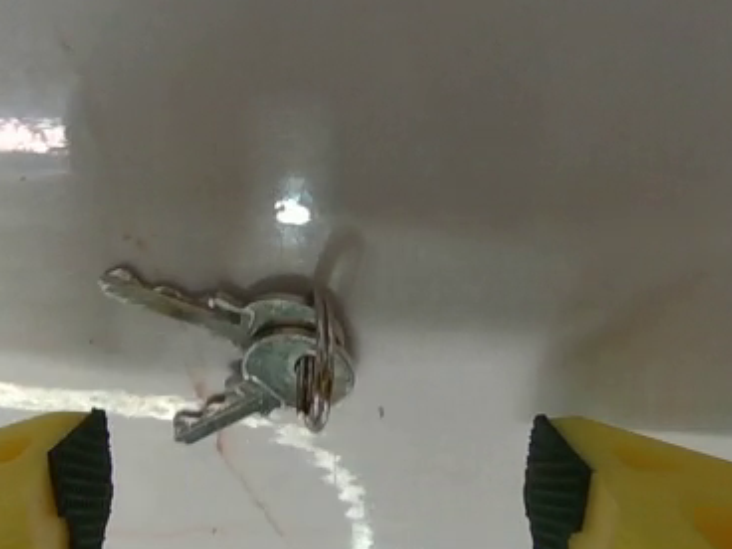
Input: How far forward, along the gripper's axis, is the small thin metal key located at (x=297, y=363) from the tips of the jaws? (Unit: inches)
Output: 0.3 inches.
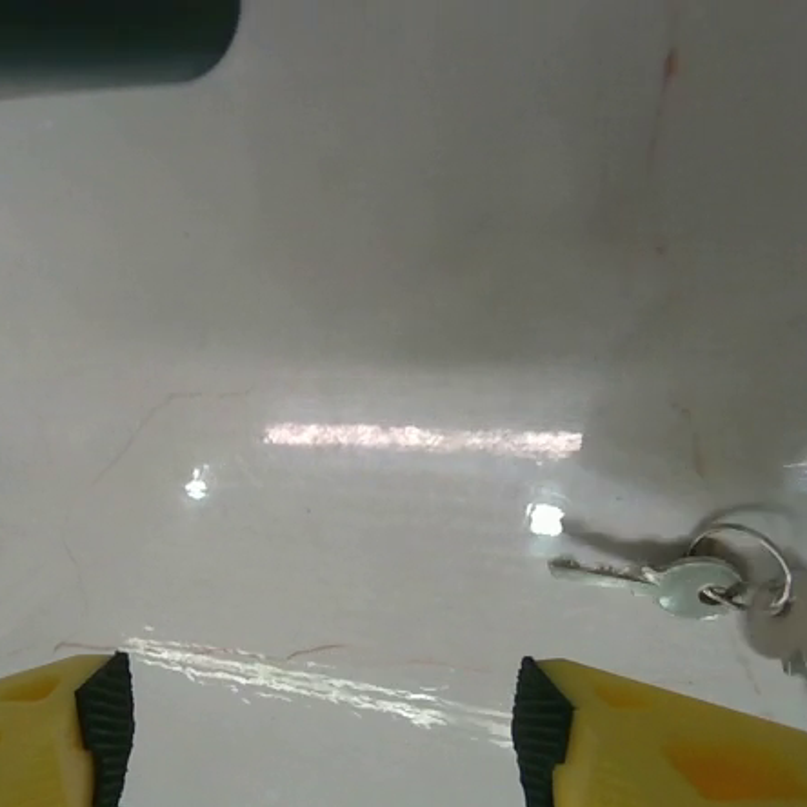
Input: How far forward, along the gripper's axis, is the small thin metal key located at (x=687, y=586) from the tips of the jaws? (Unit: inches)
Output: 1.1 inches.
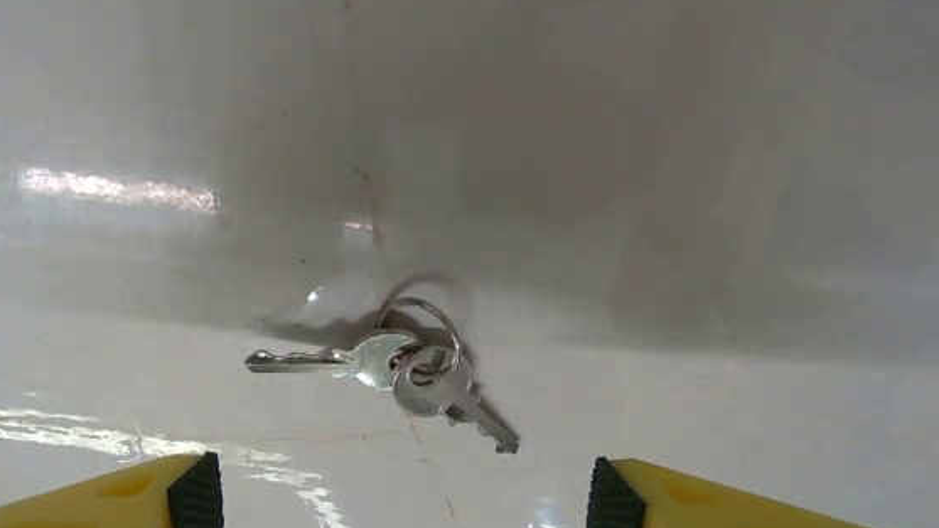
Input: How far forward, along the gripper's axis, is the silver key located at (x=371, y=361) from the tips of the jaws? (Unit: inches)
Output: 1.0 inches.
